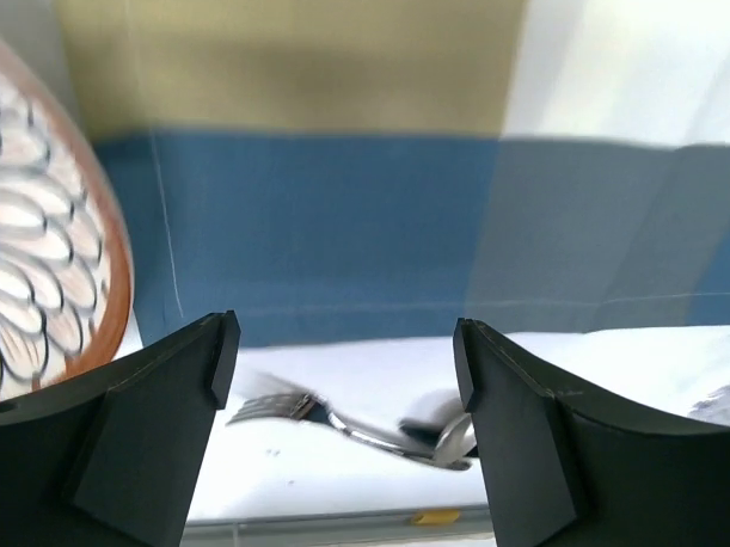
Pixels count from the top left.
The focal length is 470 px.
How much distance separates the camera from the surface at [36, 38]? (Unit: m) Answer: approx. 0.146 m
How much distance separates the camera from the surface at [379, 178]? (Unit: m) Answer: approx. 0.193 m
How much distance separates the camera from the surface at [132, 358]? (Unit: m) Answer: approx. 0.104 m
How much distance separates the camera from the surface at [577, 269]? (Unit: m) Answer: approx. 0.241 m
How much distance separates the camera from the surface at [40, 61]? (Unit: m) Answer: approx. 0.150 m
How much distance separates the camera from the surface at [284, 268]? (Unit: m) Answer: approx. 0.213 m
